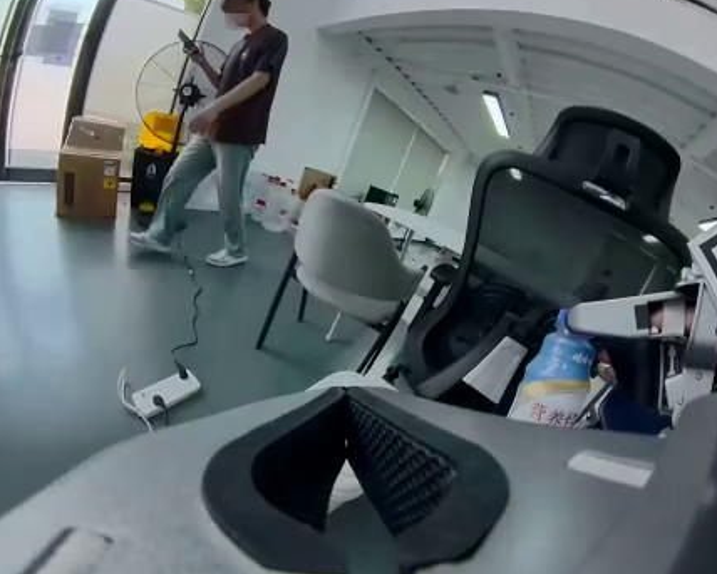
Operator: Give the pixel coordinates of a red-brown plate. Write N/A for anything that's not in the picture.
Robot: N/A
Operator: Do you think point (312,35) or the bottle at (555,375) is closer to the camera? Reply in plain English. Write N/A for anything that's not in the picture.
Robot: The bottle at (555,375) is in front.
